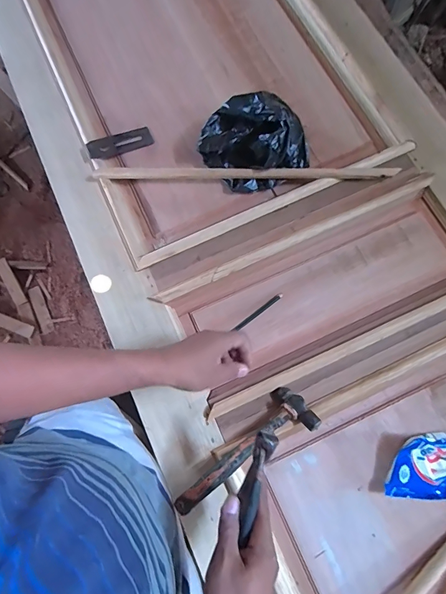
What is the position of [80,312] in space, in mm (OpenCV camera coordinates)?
(-585, 65, 1493)

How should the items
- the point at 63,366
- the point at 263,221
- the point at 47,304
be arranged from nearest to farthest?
the point at 63,366
the point at 263,221
the point at 47,304

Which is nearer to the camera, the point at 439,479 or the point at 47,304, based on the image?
the point at 439,479

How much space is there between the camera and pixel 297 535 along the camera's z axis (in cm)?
57.0

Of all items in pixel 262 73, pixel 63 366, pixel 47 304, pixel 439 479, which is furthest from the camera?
pixel 47 304

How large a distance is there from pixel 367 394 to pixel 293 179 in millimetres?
417

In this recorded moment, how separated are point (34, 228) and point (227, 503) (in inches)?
61.45

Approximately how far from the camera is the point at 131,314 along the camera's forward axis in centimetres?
65.3

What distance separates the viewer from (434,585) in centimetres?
52.7

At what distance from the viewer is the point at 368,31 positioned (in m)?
0.76

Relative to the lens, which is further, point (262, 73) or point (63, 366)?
point (262, 73)

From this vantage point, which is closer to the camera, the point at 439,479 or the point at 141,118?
the point at 439,479

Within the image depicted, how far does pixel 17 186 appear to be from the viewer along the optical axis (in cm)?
168.0

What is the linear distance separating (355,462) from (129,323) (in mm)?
446

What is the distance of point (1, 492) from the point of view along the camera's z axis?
0.27m

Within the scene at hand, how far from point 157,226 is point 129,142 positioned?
0.648ft

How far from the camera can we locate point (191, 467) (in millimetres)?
581

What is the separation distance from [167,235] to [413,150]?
515 mm

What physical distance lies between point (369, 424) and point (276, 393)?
0.536 ft

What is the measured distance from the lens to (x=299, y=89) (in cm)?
78.4

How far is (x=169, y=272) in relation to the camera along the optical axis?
2.212 feet

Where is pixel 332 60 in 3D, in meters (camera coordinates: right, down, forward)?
(0.238, -0.514, 0.790)

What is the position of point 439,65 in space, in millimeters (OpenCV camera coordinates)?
(1038, -1109, 1741)
